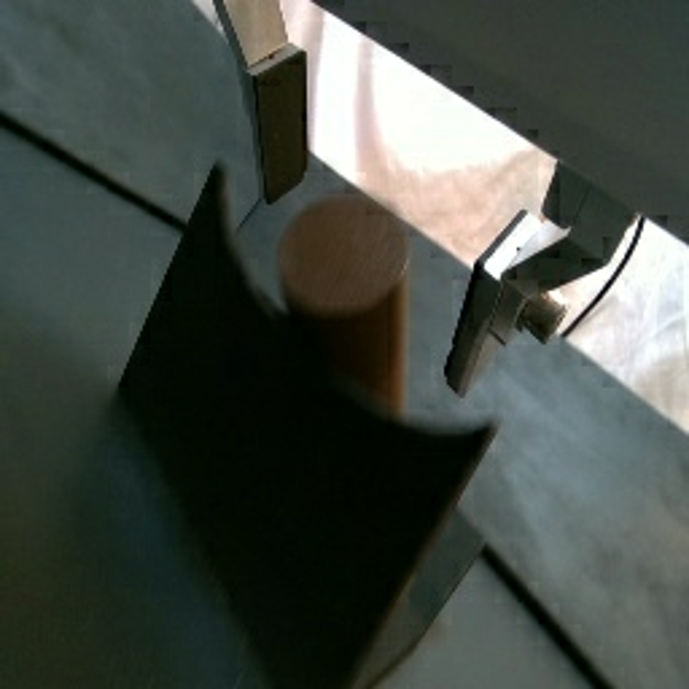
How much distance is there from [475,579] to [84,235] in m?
0.289

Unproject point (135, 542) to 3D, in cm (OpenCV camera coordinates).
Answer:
(-5.5, 4.0, 11.6)

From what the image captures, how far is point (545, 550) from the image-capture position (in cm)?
29.4

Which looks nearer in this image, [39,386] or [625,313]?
[39,386]

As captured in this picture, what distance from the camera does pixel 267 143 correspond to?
136 mm

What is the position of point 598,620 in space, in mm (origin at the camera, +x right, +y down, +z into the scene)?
(170, 132, 269)

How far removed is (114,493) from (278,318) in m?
0.062

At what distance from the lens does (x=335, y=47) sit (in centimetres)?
73.5

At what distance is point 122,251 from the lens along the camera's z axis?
283mm

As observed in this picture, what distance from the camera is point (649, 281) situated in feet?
1.426

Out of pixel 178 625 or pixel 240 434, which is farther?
pixel 240 434

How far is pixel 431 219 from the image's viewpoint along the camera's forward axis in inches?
23.91

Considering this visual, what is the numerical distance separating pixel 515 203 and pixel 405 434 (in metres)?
0.529

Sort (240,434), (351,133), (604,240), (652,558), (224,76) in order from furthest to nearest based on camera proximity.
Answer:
(351,133)
(224,76)
(652,558)
(240,434)
(604,240)

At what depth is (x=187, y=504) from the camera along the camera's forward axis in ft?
0.450

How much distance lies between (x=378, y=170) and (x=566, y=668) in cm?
54.2

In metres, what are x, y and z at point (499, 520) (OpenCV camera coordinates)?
(0.119, 0.095, 0.305)

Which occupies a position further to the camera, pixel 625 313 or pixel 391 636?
pixel 625 313

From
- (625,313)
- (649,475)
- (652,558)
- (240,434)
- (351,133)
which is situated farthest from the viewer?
(351,133)

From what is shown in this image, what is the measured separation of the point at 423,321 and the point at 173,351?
12.05 inches

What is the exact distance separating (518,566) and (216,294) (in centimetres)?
25.4

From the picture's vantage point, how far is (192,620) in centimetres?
10.9

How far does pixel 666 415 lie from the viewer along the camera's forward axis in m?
0.382
